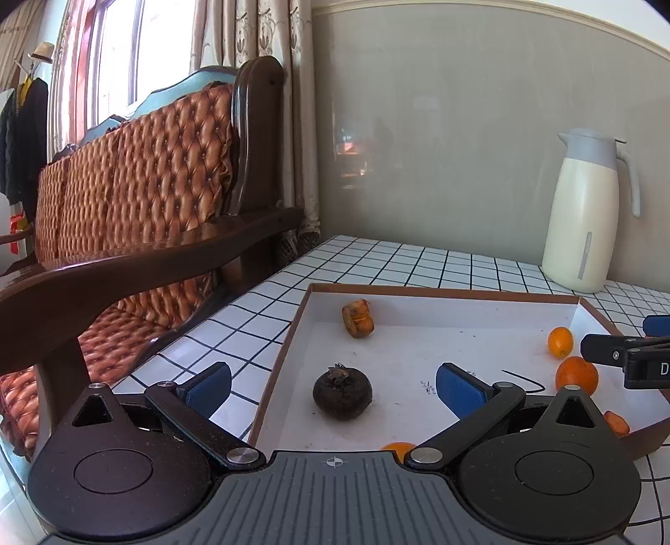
The displacement taking the dark round fruit located at [343, 392] to the orange located at [559, 341], expressed in the camera's left/right, up/down and forward/back, is 22.2 cm right, 1.9 cm up and 4.6 cm forward.
Pushing the tray located at [492, 333] to the dark round fruit located at [343, 392] moves it, in depth from the camera, closer
Horizontally in the image, the tray located at [492, 333] is, relative to the dark round fruit located at [343, 392], to the right.
